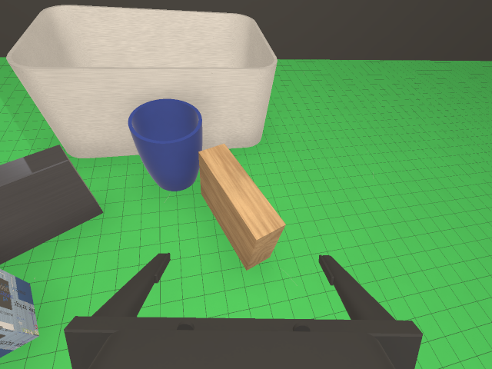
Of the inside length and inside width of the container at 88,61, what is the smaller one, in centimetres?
16
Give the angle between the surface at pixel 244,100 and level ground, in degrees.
90
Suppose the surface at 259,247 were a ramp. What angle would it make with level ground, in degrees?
90
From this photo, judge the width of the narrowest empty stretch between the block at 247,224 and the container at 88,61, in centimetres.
7
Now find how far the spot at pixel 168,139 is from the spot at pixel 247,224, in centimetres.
17
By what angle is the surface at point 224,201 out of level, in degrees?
90
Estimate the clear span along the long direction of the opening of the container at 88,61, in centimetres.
27
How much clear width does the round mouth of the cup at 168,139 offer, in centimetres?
7
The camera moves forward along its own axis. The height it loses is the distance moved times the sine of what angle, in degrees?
52
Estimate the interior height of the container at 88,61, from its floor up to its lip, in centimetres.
12
